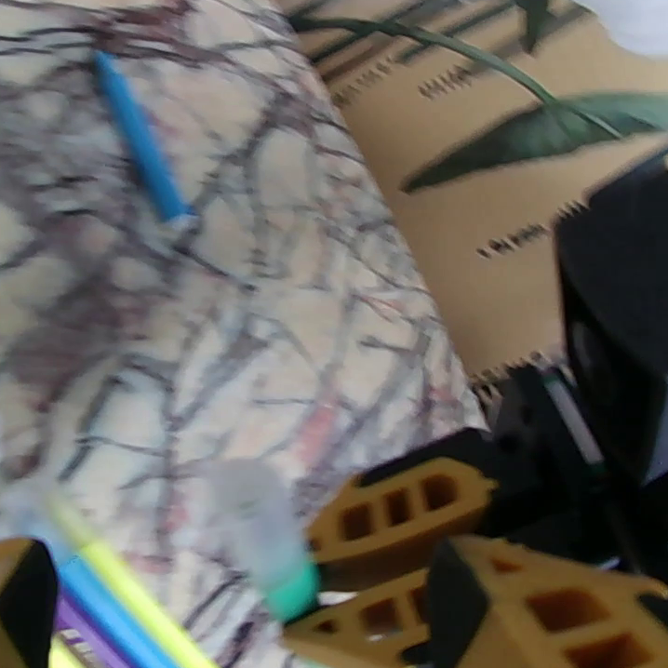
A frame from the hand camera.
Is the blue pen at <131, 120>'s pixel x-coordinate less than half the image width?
yes
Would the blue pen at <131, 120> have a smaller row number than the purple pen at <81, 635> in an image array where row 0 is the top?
yes
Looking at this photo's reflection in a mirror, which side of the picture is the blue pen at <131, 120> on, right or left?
right
